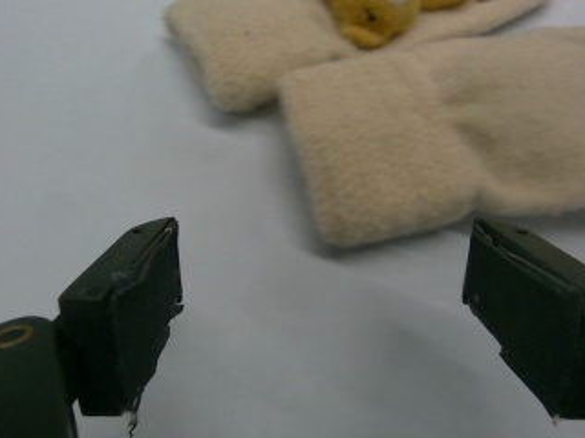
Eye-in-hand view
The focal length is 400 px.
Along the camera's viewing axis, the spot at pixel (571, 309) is 6 centimeters out.
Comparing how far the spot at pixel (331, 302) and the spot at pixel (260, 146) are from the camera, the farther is the spot at pixel (260, 146).
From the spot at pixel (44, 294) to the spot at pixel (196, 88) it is 10 centimeters.
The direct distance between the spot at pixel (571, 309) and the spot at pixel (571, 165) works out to 8 centimeters.
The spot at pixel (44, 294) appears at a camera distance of 13 centimeters.
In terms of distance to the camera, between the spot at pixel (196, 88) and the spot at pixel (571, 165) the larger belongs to the spot at pixel (196, 88).
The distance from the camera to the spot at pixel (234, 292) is 13 centimeters.
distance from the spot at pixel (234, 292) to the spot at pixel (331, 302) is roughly 3 centimeters
